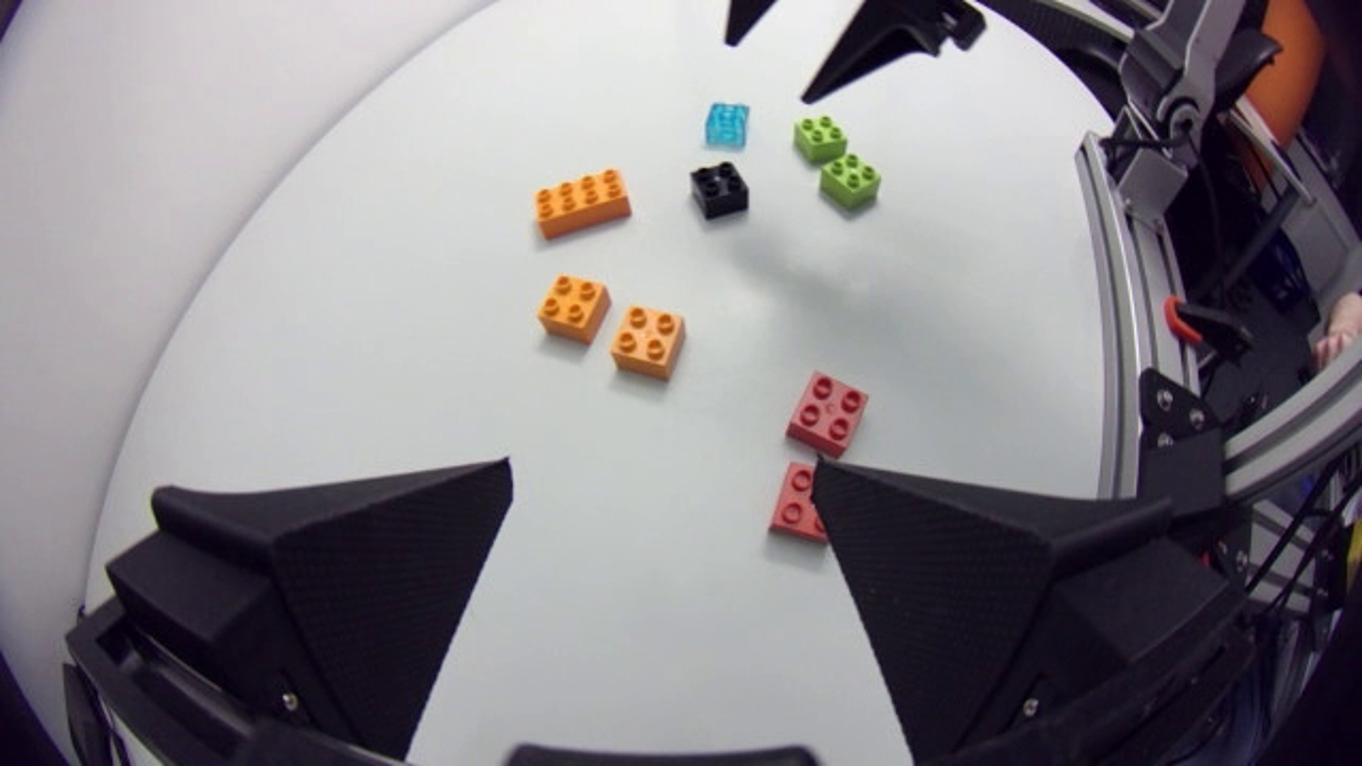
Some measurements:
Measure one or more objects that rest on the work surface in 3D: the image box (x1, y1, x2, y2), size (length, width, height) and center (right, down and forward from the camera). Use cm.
red toy brick: [785, 372, 868, 457]; [3.4, 3.0, 2.2]; [7.3, 1.8, 23.6] cm
orange toy brick: [611, 306, 685, 379]; [3.2, 3.2, 2.2]; [-1.6, -2.0, 26.1] cm
orange toy brick: [538, 274, 611, 345]; [3.5, 3.4, 2.2]; [-6.1, -4.1, 27.5] cm
black toy brick: [692, 162, 749, 219]; [3.4, 2.9, 2.2]; [2.7, -12.6, 30.6] cm
orange toy brick: [534, 170, 632, 238]; [6.2, 3.1, 2.2]; [-6.7, -12.1, 31.2] cm

